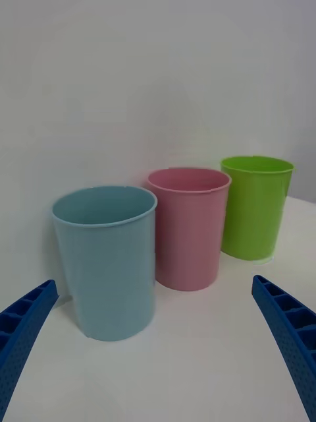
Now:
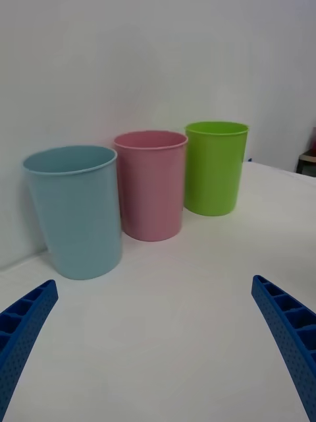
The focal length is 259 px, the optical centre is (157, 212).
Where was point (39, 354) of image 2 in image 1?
out of view
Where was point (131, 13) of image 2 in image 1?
[171, 48]
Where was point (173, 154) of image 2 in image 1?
[216, 198]
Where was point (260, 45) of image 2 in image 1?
[295, 77]
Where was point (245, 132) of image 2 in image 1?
[290, 170]
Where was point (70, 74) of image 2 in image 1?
[105, 111]
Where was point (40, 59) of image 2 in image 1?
[75, 96]
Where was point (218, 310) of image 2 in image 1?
[277, 392]
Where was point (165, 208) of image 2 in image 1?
[203, 255]
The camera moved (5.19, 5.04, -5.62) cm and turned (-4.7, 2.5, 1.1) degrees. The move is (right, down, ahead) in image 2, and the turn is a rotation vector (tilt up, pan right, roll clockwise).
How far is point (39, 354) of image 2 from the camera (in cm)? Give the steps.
In image 1: out of view, so can't triangulate
Depth by eye ≈ 37.7 cm
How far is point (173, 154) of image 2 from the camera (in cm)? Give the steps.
In image 1: (216, 198)
Lens distortion: small
With the camera's turn undone = (216, 198) rotated by (4.7, -2.5, -1.1) degrees = (204, 176)
Parallax in x = 204 − 173 = 31 px
Pixels from centre = 204 − 157 = 47 px
Depth = (focal length × move right − pixels from centre × move ahead) ÷ parallax = (259 × 5.19 − 47 × (-5.62)) ÷ 31 = (1344.21 − (-264.14)) ÷ 31 = 1608.35 ÷ 31 = 51.9 cm
